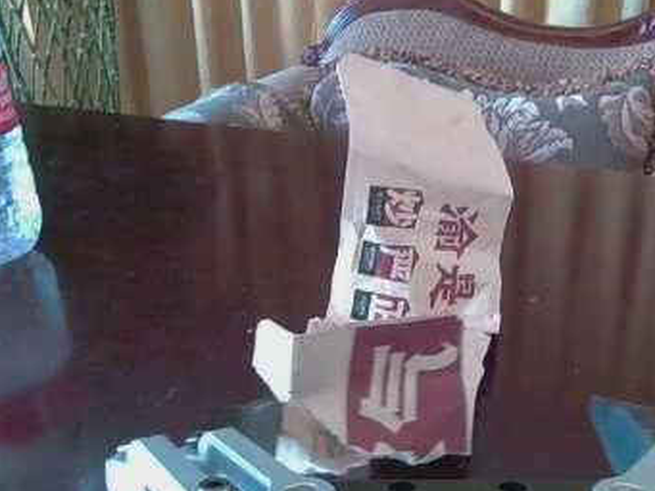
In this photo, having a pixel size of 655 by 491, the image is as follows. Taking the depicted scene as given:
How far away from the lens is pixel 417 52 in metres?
1.580

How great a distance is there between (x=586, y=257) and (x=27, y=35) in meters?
1.946

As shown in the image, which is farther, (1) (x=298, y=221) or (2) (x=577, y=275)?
(1) (x=298, y=221)

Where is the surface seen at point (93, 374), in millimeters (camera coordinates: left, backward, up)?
(84, -282, -47)

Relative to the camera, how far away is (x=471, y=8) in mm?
1611

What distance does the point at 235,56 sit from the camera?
2564mm

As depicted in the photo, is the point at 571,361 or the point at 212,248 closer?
the point at 571,361

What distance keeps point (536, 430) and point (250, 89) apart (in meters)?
1.418

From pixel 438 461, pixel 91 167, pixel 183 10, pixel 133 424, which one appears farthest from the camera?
pixel 183 10

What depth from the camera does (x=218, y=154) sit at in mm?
506

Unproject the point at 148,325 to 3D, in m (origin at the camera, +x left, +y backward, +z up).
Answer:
(0.071, -0.310, -0.032)

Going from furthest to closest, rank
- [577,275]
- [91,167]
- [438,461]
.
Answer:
[91,167] > [577,275] > [438,461]

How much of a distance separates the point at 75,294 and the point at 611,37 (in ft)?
4.593

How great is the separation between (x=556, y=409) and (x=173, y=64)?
2.601 m

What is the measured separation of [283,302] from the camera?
1.047 feet

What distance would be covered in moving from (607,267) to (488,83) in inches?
46.22

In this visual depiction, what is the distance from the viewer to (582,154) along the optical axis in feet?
4.306

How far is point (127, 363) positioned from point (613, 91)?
4.087 feet

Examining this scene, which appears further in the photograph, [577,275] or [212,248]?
[212,248]

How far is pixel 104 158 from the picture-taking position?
1.686 feet

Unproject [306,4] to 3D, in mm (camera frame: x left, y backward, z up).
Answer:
(62, -2412, 770)

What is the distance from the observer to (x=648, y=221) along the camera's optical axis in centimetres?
36.6

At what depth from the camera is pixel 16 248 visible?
36.8cm
